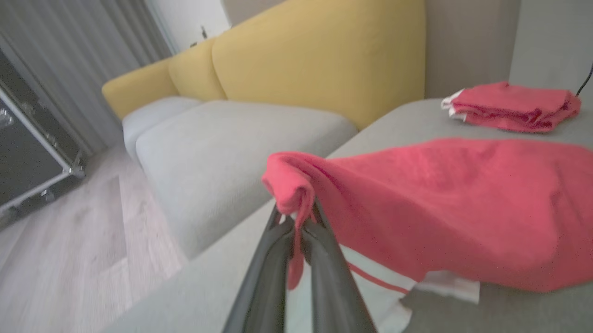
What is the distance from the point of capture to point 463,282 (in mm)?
185

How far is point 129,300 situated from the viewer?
747mm

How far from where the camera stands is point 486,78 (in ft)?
2.167

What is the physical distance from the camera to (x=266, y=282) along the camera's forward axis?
62mm

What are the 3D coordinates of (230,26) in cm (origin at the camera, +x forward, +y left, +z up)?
(153.2, 45.7, 103.5)

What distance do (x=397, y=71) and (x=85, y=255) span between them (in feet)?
4.976

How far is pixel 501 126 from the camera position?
1.126 feet

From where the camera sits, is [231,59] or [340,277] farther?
[231,59]

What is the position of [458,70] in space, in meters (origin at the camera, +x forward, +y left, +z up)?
(0.698, -0.514, 0.338)

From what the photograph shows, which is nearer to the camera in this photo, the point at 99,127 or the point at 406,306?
the point at 406,306

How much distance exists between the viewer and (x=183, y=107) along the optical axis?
59.93 inches

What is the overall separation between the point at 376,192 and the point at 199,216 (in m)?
0.433

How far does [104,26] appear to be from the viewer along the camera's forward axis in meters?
2.405

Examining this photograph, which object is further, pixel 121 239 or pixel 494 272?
pixel 121 239

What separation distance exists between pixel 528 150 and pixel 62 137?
309.3 centimetres

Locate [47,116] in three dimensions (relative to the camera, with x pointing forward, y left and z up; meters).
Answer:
(1.994, 2.349, 0.566)

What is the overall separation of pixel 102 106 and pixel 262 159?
3.129m

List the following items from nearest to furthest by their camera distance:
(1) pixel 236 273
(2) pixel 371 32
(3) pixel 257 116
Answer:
(1) pixel 236 273, (2) pixel 371 32, (3) pixel 257 116

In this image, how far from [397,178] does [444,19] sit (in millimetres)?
733

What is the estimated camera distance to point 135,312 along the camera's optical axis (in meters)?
0.275

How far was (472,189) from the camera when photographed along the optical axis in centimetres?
20.7

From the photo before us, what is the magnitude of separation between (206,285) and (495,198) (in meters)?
0.314

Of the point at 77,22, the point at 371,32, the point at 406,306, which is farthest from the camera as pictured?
the point at 77,22
